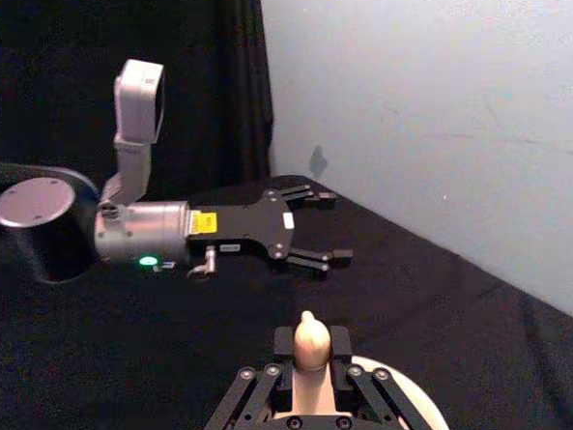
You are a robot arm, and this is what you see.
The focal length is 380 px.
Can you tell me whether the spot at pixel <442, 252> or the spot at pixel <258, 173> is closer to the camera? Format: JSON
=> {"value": "spot at pixel <442, 252>"}
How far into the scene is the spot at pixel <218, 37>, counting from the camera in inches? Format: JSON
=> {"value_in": 34.4}
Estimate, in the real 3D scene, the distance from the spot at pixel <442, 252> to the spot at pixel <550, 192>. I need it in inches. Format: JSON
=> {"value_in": 6.5}
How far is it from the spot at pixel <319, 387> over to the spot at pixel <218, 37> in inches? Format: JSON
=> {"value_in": 34.7}
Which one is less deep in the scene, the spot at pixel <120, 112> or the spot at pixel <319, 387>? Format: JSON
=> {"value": "spot at pixel <319, 387>"}
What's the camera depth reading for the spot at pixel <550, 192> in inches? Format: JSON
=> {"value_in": 16.1}
